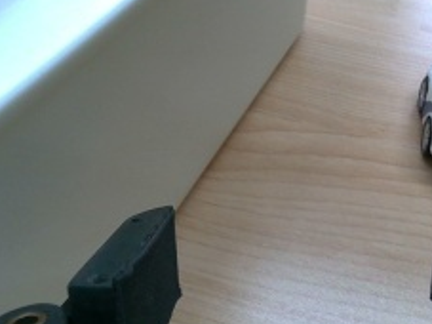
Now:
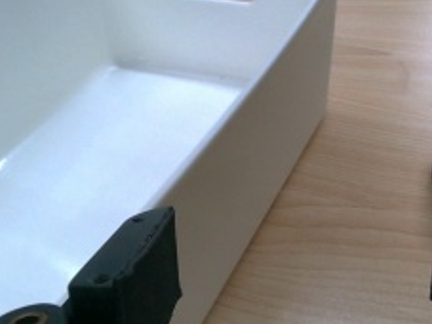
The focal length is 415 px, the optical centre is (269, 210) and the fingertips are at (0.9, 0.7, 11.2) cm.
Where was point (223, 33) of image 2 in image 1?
out of view
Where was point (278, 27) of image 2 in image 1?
out of view
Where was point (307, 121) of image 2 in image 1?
[279, 42]
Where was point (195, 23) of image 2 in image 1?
out of view
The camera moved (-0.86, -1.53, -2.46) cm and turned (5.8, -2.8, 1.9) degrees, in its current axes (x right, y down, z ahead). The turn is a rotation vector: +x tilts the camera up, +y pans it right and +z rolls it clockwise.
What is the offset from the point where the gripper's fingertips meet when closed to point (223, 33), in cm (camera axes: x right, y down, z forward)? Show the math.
Same point in image 1: out of view, so can't triangulate
Depth ≈ 27.7 cm
Right of the camera = (x - centre x) · depth / focal length = (223 - 269) · 27.7 / 415 = -3.1 cm
Down from the camera = (y - centre y) · depth / focal length = (33 - 210) · 27.7 / 415 = -11.8 cm
From the fingertips = (right, down, depth) - fingertips = (-3.1, -11.8, 27.7) - (0.9, 0.7, 11.2) = (-4.0, -12.5, 16.5) cm
Would closing now pinch that exact spot? no
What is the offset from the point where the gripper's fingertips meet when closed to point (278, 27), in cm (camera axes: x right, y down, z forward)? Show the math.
Same point in image 1: out of view, so can't triangulate
Depth ≈ 26.1 cm
Right of the camera = (x - centre x) · depth / focal length = (278 - 269) · 26.1 / 415 = 0.6 cm
Down from the camera = (y - centre y) · depth / focal length = (27 - 210) · 26.1 / 415 = -11.5 cm
From the fingertips = (right, down, depth) - fingertips = (0.6, -11.5, 26.1) - (0.9, 0.7, 11.2) = (-0.3, -12.2, 14.9) cm
Would closing now pinch that exact spot? no
